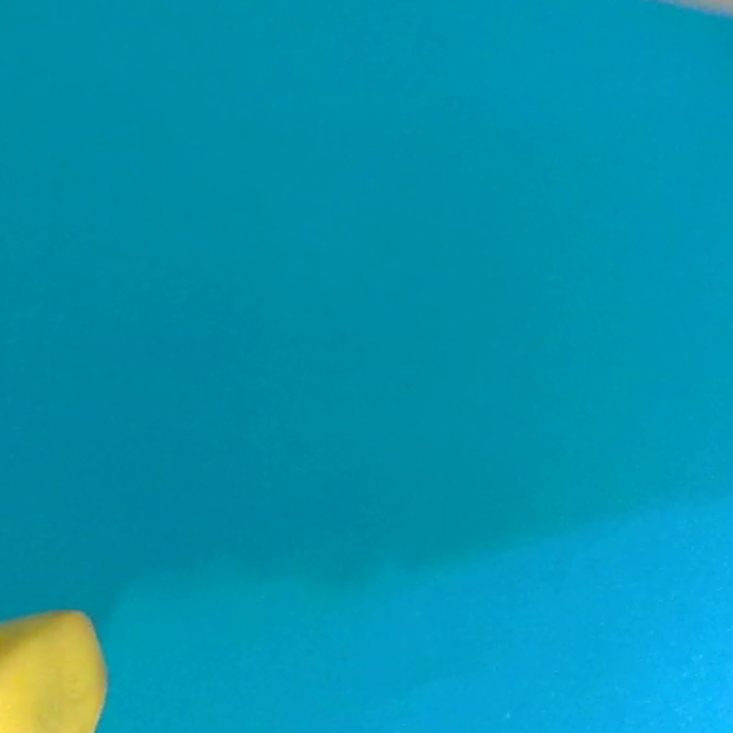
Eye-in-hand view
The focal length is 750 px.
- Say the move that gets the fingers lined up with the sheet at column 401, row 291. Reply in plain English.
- The move is 1.1 cm left and 2.9 cm up.
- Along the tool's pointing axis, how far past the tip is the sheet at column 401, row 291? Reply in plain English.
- Estimated 5.0 cm.
